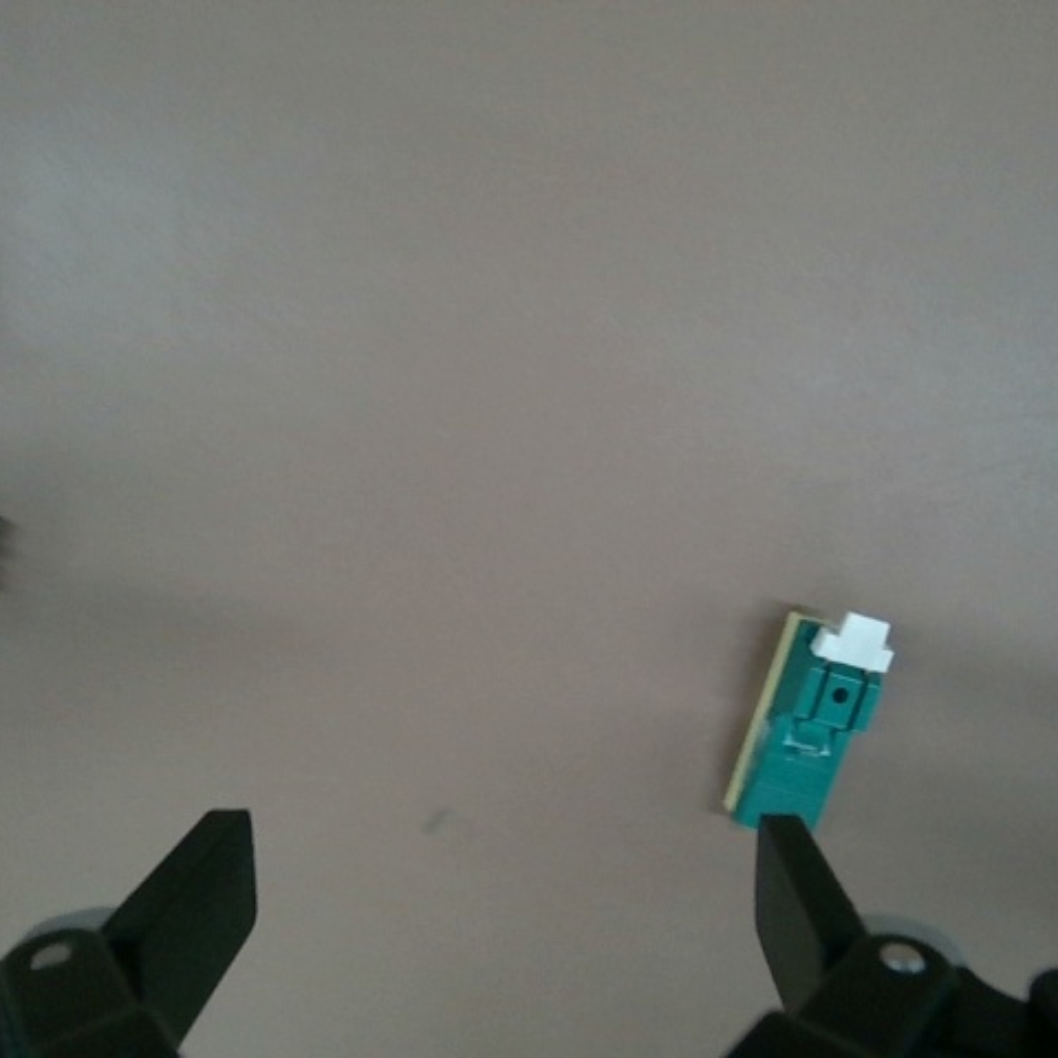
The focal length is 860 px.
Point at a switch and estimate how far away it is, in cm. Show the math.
Position in the image: (816, 726)
Edges: (757, 703), (852, 737)
Size in the image = sqrt((852 - 757)^2 + (737 - 703)^2) = 101 px
True size ≈ 5.4 cm
Distance = focal length * true size / size in the image = 860 * 5.4 / 101 = 46.0 cm
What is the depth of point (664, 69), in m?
0.44
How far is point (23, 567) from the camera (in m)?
0.45
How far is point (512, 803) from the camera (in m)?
0.49
